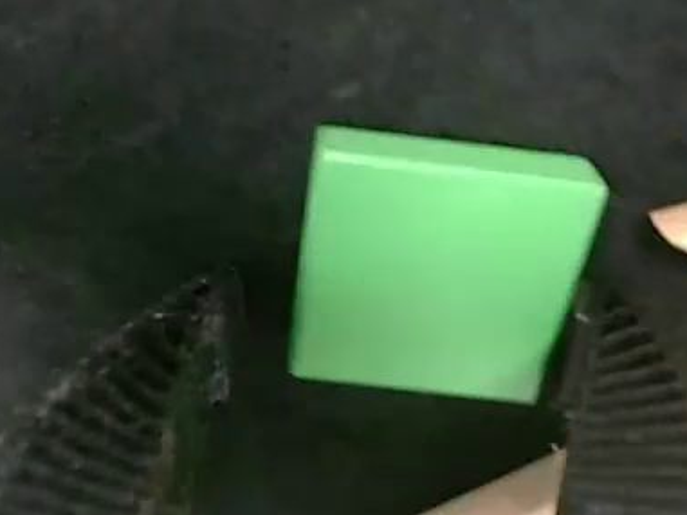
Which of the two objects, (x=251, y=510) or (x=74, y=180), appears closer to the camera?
(x=74, y=180)

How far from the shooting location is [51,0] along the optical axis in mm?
99

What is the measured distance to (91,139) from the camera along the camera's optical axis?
0.357 feet

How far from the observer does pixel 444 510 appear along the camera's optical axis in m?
0.14

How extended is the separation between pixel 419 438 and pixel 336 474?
1.6cm

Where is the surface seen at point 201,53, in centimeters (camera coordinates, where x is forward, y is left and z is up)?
(10.3, 1.8, 2.6)

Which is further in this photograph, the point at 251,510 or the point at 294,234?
the point at 251,510

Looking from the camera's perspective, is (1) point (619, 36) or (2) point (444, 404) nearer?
(1) point (619, 36)

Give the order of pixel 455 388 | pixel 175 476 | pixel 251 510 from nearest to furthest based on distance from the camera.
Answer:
pixel 175 476
pixel 455 388
pixel 251 510

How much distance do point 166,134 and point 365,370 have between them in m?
0.04

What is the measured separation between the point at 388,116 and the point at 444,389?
40mm

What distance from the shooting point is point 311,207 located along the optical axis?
0.10 meters

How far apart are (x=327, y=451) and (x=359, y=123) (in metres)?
0.06

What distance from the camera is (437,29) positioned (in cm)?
10.3

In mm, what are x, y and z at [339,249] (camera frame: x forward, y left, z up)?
(108, 0, 1)

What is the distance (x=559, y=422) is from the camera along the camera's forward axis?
13.7cm

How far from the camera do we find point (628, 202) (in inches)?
4.60

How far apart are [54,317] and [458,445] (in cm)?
6.8

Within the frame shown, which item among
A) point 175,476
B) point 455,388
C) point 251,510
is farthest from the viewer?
point 251,510

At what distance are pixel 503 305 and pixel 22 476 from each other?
0.06 meters

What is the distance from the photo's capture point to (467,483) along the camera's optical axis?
5.68 inches

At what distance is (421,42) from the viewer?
0.10m

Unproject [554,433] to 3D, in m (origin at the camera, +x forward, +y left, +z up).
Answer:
(0.139, -0.034, -0.028)
